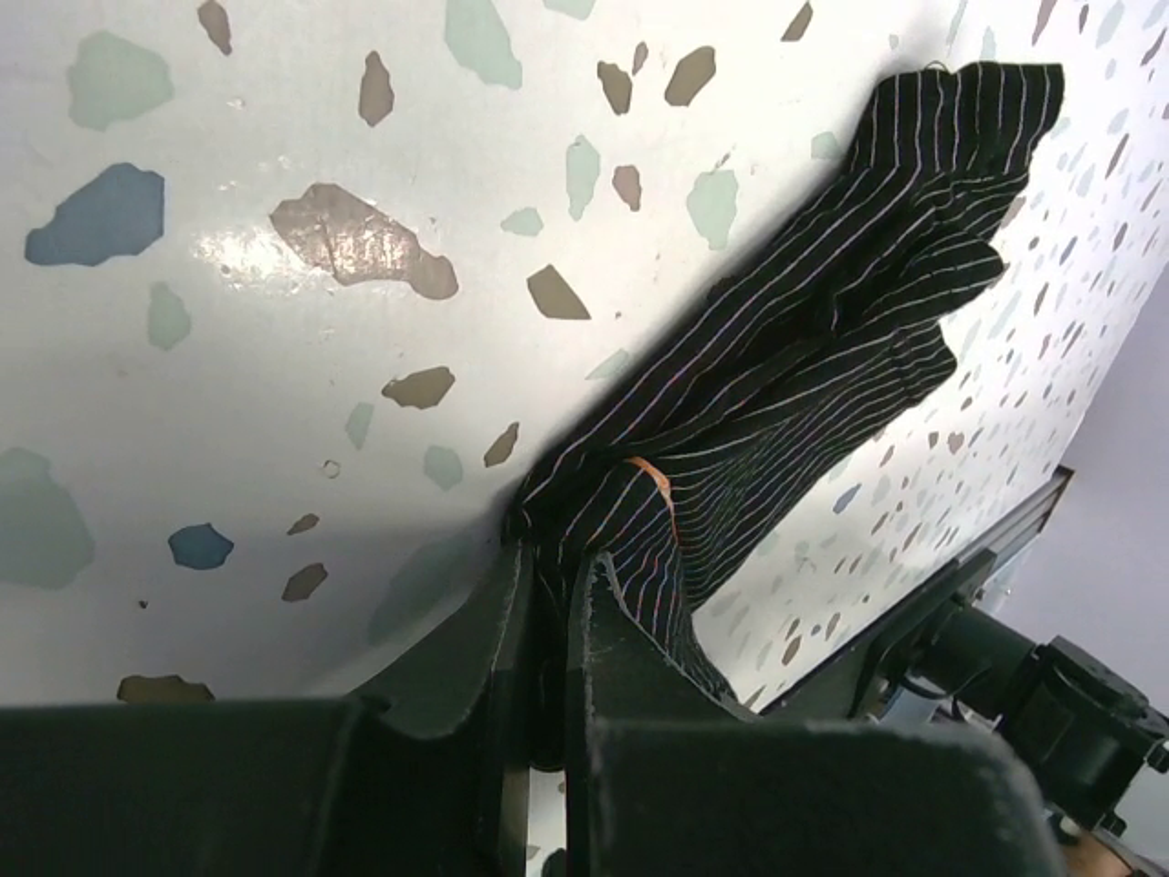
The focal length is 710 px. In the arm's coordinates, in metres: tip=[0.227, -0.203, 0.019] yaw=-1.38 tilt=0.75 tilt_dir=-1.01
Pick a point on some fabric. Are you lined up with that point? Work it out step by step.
Fabric: pixel (810, 346)
Spot straight below the gripper: (518, 529)
Gap right in the image ≈ 0.073 m
Gap up in the image ≈ 0.029 m
Image right, in the arm's axes = (cos(yaw), sin(yaw)) = (cos(-1.38), sin(-1.38)) = (0.190, -0.982)
Image up, in the arm's axes = (-sin(yaw), cos(yaw)) = (0.982, 0.190)
Move = gap right × image right + gap up × image up = 0.073 × (0.190, -0.982) + 0.029 × (0.982, 0.190) = (0.042, -0.066) m
New position = tip + move = (0.227, -0.203) + (0.042, -0.066) = (0.269, -0.269) m
Length of the move = √(0.042² + (-0.066)²) = 0.078 m
Lined up (within 0.02 m)? 0.078 ≥ 0.02, so no
